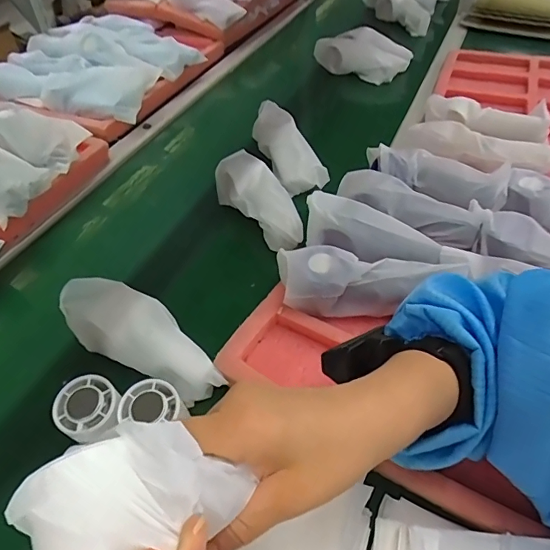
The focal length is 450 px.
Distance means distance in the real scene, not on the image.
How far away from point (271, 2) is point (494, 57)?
537mm

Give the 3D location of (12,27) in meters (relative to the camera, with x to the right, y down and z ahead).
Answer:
(-1.272, -1.202, 2.202)

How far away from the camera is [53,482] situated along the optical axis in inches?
7.03

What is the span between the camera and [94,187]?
0.764 metres

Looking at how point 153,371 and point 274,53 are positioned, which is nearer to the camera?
point 153,371

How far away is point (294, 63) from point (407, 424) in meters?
1.375

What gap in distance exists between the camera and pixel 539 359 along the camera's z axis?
0.283 meters

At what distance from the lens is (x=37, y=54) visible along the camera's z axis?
887 millimetres

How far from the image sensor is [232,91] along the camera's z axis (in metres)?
1.068

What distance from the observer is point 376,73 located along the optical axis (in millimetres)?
907

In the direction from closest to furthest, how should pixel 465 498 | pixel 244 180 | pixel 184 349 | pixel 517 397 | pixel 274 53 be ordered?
pixel 517 397 < pixel 465 498 < pixel 184 349 < pixel 244 180 < pixel 274 53

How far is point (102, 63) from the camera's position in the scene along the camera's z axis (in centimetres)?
82.4

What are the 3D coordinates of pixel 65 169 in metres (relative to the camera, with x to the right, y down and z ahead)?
(-0.305, -0.154, 0.660)

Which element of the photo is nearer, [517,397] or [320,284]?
[517,397]

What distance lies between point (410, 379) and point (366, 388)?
0.034m

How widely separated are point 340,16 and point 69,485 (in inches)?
52.75

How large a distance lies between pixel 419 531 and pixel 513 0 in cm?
118.1

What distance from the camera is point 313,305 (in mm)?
480

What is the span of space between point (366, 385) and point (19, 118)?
0.675m

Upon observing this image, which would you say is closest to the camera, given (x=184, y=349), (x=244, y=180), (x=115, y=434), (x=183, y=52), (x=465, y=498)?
(x=115, y=434)

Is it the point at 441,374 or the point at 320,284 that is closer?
the point at 441,374

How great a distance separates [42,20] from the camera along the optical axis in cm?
219.0

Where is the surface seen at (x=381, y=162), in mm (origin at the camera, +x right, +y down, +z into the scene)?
(137, -144, 585)
